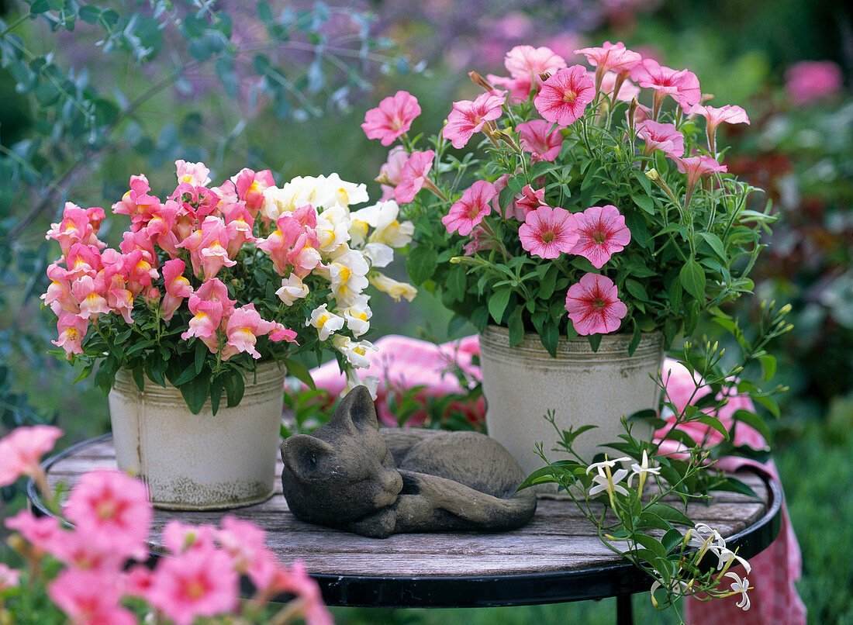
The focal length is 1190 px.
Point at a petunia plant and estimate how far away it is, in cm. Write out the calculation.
Pixel: (574, 198)
Edge pixels: (383, 171), (768, 222)
Apparent size = √((768 − 383)² + (222 − 171)²) = 388 px
Actual size ≈ 35.6 cm
Distance = focal length × actual size / apparent size = 1190 × 35.6 / 388 = 109.2 cm
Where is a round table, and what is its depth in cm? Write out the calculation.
Pixel: (454, 557)
Edge pixels: (34, 506), (756, 553)
Apparent size = √((756 − 34)² + (553 − 506)²) = 724 px
Actual size ≈ 61.8 cm
Distance = focal length × actual size / apparent size = 1190 × 61.8 / 724 = 101.6 cm
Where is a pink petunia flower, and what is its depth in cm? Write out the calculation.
Pixel: (111, 512)
Edge pixels: (80, 478), (146, 553)
Apparent size = √((146 − 80)² + (553 − 478)²) = 100 px
Actual size ≈ 5.9 cm
Distance = focal length × actual size / apparent size = 1190 × 5.9 / 100 = 70.2 cm
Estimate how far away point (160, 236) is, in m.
1.046
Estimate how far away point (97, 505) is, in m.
0.707
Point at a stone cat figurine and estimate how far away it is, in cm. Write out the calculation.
Pixel: (401, 477)
Edge pixels: (281, 458), (534, 494)
Apparent size = √((534 − 281)² + (494 − 458)²) = 256 px
Actual size ≈ 22.6 cm
Distance = focal length × actual size / apparent size = 1190 × 22.6 / 256 = 105.1 cm
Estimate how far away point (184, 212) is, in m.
1.050
